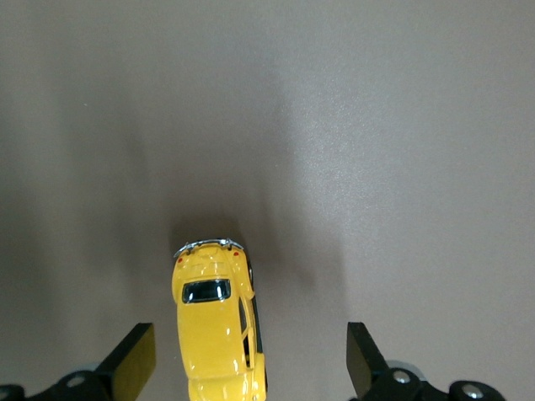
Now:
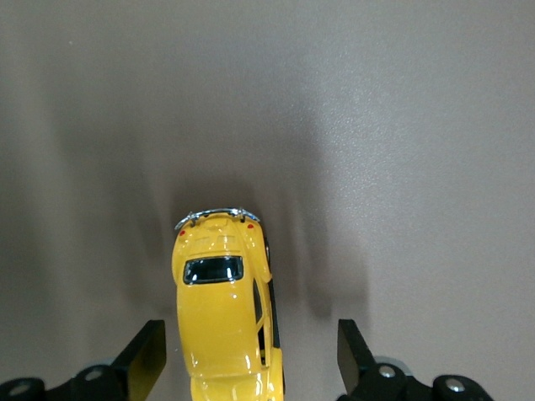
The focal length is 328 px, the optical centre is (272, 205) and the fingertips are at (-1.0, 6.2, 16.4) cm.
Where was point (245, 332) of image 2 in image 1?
[232, 341]
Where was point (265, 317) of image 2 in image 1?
[249, 327]
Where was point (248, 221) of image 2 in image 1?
[234, 250]
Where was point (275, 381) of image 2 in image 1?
[258, 380]
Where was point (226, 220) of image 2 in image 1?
[216, 248]
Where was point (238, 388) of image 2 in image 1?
[227, 387]
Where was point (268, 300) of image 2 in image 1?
[251, 313]
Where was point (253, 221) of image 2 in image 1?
[238, 250]
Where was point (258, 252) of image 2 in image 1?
[242, 274]
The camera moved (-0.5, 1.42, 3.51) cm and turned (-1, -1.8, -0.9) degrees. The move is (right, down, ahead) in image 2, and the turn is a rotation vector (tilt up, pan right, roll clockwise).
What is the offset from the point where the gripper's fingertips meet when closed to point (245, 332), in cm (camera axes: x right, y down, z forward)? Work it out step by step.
Match in image 1: (232, 341)
Lens distortion: small
Without the rotation = (232, 341) rotated by (1, 1.8, 0.9) degrees = (241, 333)
Disparity in x = 241 - 245 = -4 px, too small to triangulate
Depth ≈ 14.0 cm
Right of the camera = (x - centre x) * depth / focal length = (245 - 272) * 14.0 / 328 = -1.2 cm
Down from the camera = (y - centre y) * depth / focal length = (332 - 205) * 14.0 / 328 = 5.4 cm
Offset = (right, down, depth) - fingertips = (-1.2, 5.4, 14.0) - (-1.0, 6.2, 16.4) = (-0.2, -0.8, -2.4) cm
Between the fingers? yes
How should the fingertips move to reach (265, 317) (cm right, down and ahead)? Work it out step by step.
Match in image 1: (249, 327)
Lens distortion: small
Without the rotation = (249, 327) rotated by (1, 1.8, 0.9) degrees = (258, 320)
Disparity in x = 258 - 265 = -7 px, too small to triangulate
Depth ≈ 15.1 cm
Right of the camera = (x - centre x) * depth / focal length = (265 - 272) * 15.1 / 328 = -0.3 cm
Down from the camera = (y - centre y) * depth / focal length = (317 - 205) * 15.1 / 328 = 5.2 cm
Offset = (right, down, depth) - fingertips = (-0.3, 5.2, 15.1) - (-1.0, 6.2, 16.4) = (0.7, -1.0, -1.3) cm
Between the fingers? maybe
